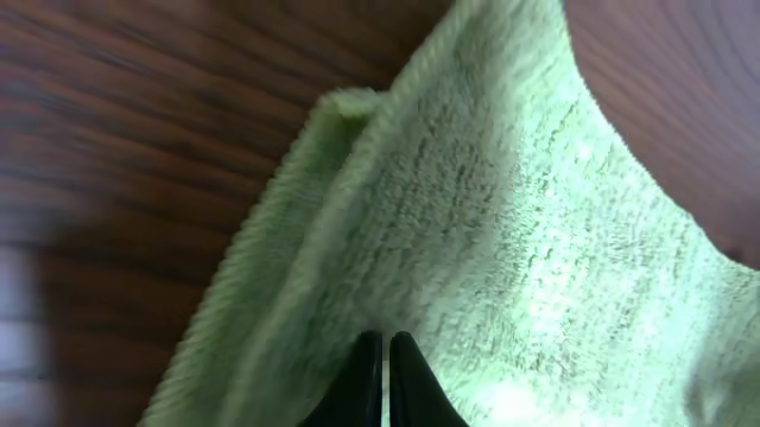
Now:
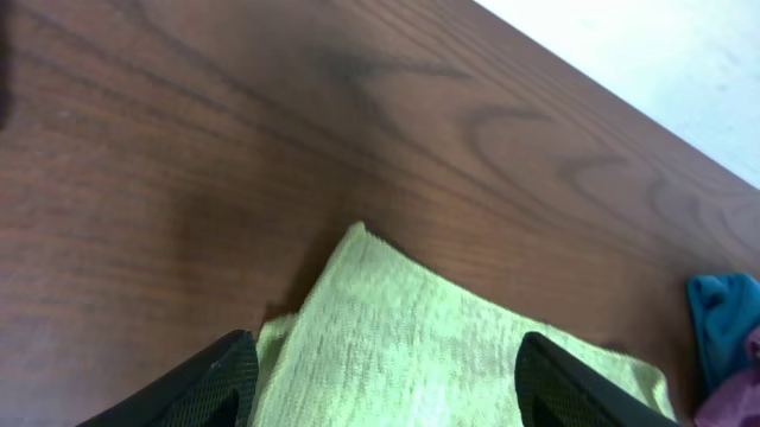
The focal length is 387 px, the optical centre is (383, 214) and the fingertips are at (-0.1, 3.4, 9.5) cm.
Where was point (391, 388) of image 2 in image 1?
[505, 256]
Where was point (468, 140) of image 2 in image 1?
out of view
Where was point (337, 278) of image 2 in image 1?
[467, 41]
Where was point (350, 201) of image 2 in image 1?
out of view
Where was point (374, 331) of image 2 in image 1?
[500, 158]
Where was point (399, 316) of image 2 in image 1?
[532, 147]
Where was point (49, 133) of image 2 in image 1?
out of view
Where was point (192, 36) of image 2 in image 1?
out of view
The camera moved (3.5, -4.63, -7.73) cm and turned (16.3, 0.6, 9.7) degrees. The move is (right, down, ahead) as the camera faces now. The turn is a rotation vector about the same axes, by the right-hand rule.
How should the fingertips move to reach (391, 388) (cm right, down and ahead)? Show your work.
Match in image 1: (505, 256)
Lens distortion: small
Corrected for the turn = (505, 256) rotated by (-16.3, -0.6, -9.7) degrees = (524, 350)
Shift in x = 524 - 391 = 133 px
Pixels from centre = 524 - 383 = 141 px
Depth = (focal length * move right - pixels from centre * move ahead) / shift = (387 * 3.5 - 141 * (-7.73)) / 133 = (1354.5 - (-1089.93)) / 133 = 2444.43 / 133 = 18.4 cm
Right of the camera = (x - centre x) * depth / focal length = (391 - 383) * 18.4 / 387 = 0.4 cm
Down from the camera = (y - centre y) * depth / focal length = (388 - 214) * 18.4 / 387 = 8.3 cm
From the fingertips = (right, down, depth) - fingertips = (0.4, 8.3, 18.4) - (-0.1, 3.4, 9.5) = (0.5, 4.9, 8.9) cm
Is that point where the fingertips would close? no
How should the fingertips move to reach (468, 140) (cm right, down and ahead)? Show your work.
Match in image 1: out of view, so can't triangulate
Depth by eye ~ 24.9 cm
Right of the camera = (x - centre x) * depth / focal length = (468 - 383) * 24.9 / 387 = 5.5 cm
Down from the camera = (y - centre y) * depth / focal length = (140 - 214) * 24.9 / 387 = -4.8 cm
From the fingertips = (right, down, depth) - fingertips = (5.5, -4.8, 24.9) - (-0.1, 3.4, 9.5) = (5.6, -8.2, 15.4) cm
Is that point where the fingertips would close? no
